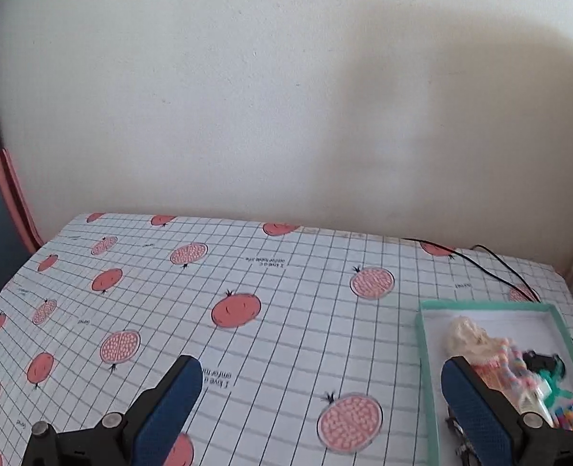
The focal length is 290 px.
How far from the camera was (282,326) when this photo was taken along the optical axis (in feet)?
1.184

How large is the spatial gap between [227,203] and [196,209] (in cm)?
9.8

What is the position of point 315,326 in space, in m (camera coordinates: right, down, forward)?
(0.036, 0.118, 0.355)

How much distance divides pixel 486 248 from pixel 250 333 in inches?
17.55

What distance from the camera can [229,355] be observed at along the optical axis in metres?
0.329

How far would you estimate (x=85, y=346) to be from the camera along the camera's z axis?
13.72 inches

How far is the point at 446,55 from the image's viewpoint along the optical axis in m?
0.360

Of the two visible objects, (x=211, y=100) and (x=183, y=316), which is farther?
(x=211, y=100)

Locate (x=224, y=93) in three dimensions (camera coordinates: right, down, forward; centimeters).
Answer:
(-12.8, -28.3, 53.2)

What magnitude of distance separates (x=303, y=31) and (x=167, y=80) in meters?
0.316

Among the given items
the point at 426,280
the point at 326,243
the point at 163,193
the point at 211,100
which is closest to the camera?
the point at 426,280

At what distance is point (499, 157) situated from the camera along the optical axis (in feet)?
1.342

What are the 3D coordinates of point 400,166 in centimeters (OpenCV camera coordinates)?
(20.3, -12.7, 49.6)

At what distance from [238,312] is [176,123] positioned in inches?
18.06

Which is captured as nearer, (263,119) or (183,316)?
(183,316)

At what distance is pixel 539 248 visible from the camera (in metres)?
0.444

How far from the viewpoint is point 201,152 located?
0.621 metres

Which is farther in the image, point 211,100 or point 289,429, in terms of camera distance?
point 211,100

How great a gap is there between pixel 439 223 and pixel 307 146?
0.296 m

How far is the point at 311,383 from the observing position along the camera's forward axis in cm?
28.7

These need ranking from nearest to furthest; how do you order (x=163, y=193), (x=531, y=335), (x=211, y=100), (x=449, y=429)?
(x=449, y=429)
(x=531, y=335)
(x=211, y=100)
(x=163, y=193)

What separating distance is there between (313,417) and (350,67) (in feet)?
1.673

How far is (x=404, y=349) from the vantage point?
309mm
